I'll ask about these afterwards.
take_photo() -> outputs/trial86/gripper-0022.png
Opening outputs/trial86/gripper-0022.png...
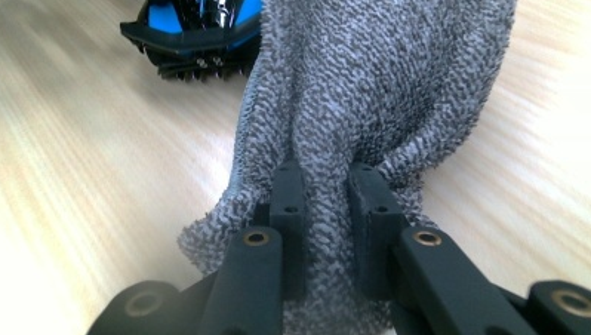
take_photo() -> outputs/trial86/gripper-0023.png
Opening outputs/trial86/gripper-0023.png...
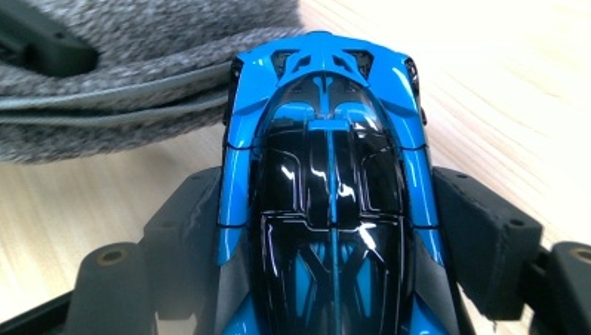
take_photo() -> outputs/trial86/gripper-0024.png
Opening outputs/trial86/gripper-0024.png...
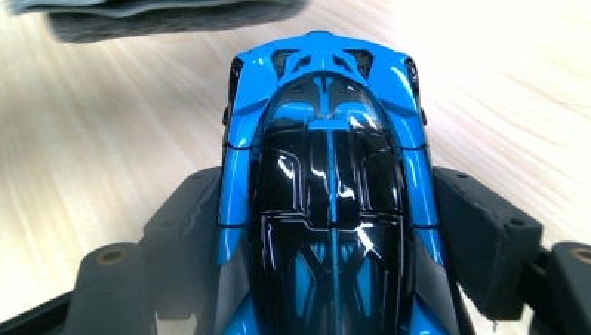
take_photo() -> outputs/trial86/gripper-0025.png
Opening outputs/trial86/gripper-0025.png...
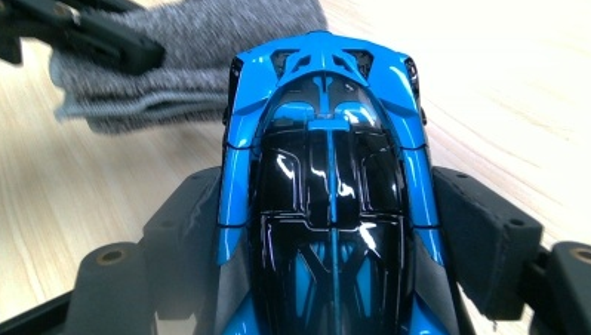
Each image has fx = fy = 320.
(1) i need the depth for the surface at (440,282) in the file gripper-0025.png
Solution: Its depth is about 7.5 centimetres.
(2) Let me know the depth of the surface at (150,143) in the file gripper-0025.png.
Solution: 25.3 centimetres, roughly.
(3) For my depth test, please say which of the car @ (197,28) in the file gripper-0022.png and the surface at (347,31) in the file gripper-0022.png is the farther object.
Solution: It's the car @ (197,28) in the file gripper-0022.png.
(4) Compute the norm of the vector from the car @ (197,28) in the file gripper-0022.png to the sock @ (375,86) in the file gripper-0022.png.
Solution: That's roughly 8.9 centimetres.
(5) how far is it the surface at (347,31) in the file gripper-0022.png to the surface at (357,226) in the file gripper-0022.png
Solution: About 5.4 centimetres apart.
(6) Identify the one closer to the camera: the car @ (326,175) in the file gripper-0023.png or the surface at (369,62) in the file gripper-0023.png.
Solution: The car @ (326,175) in the file gripper-0023.png is the nearer one.
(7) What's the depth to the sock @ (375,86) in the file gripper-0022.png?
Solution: 8.7 centimetres.
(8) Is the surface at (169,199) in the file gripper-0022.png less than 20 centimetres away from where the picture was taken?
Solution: yes
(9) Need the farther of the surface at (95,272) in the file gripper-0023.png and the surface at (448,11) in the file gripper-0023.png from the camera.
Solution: The surface at (448,11) in the file gripper-0023.png is the farther one.
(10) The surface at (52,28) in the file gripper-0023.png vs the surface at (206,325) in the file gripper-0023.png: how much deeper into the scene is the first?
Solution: Close to 4.3 centimetres.
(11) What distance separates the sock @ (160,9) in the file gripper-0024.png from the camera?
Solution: The camera is 16.7 centimetres from the sock @ (160,9) in the file gripper-0024.png.
